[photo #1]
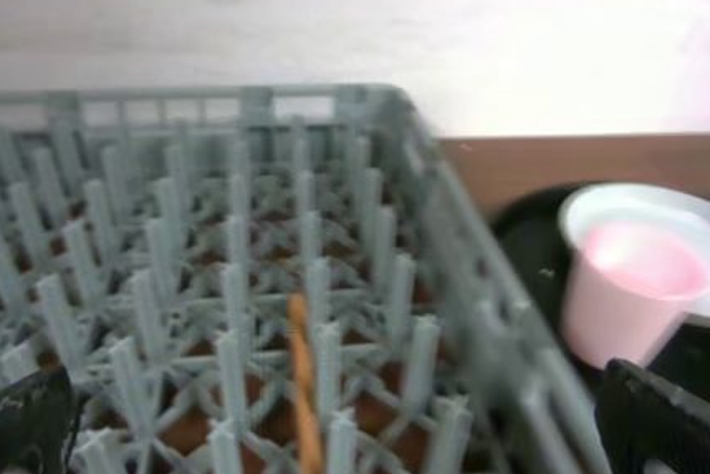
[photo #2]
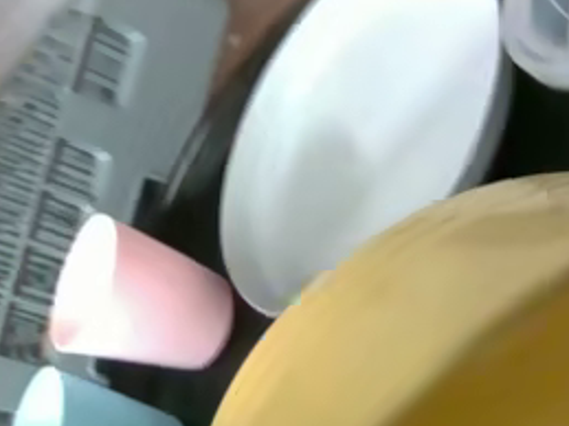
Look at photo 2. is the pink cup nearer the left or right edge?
left
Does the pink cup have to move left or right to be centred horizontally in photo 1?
left
